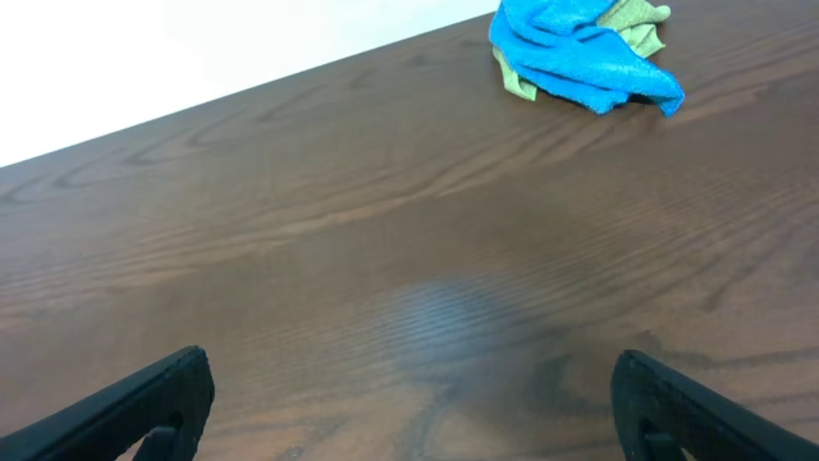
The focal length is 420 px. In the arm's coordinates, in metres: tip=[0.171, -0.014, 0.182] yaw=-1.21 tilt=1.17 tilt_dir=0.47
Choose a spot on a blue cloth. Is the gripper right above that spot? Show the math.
Blue cloth: at (570, 55)
Going straight down, the gripper lands: below the picture
Offset right in the picture ≈ 0.136 m
Offset up in the picture ≈ 0.384 m
Picture right, in the arm's axes = (cos(yaw), sin(yaw)) = (cos(-1.21), sin(-1.21)) = (0.353, -0.936)
Picture up, in the arm's axes = (-sin(yaw), cos(yaw)) = (0.936, 0.353)
Move = offset right · picture right + offset up · picture up = 0.136 · (0.353, -0.936) + 0.384 · (0.936, 0.353) = (0.407, 0.008) m
Goal = tip + move = (0.171, -0.014) + (0.407, 0.008) = (0.578, -0.006) m
Distance to move = √(0.407² + 0.008²) = 0.407 m
Lined up (within 0.02 m)? 0.407 ≥ 0.02, so no
